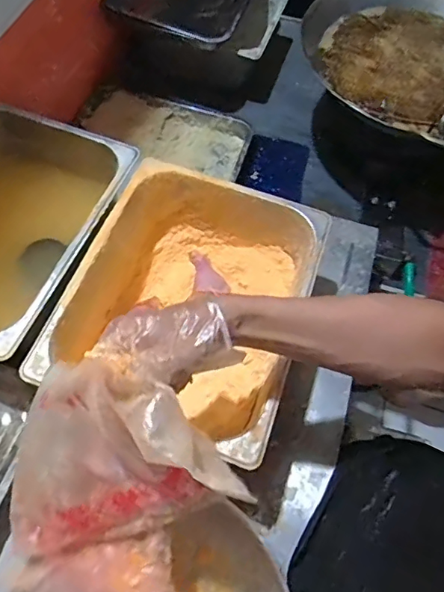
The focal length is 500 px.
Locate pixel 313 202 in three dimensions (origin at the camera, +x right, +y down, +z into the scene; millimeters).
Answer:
(189, -194, 1016)

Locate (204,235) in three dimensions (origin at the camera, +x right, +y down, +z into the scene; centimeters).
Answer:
(-2.6, -9.2, 73.6)

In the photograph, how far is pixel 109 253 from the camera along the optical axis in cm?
61.0

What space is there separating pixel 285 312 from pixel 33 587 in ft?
0.925

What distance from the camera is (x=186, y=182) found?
655 mm

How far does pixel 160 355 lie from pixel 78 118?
76.3cm

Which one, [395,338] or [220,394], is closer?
[395,338]

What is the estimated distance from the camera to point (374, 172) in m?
1.079

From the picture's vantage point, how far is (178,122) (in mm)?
1091

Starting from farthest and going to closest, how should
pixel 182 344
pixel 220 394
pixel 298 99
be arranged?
pixel 298 99 → pixel 220 394 → pixel 182 344

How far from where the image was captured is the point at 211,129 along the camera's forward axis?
42.75 inches

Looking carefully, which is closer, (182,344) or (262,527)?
(182,344)

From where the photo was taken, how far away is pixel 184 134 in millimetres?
1101

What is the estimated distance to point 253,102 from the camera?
1.118 metres

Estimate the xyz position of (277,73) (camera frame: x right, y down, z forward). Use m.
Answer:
(0.129, -0.512, 1.097)

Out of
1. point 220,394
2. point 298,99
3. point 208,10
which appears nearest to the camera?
point 220,394

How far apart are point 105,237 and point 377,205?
2.048 feet

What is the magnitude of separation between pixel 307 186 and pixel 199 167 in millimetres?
238

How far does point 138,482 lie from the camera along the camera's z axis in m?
0.454

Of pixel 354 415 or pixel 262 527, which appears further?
pixel 354 415

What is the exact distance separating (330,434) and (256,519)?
0.135 metres

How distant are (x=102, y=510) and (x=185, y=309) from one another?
181 mm

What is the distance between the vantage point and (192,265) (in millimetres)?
730
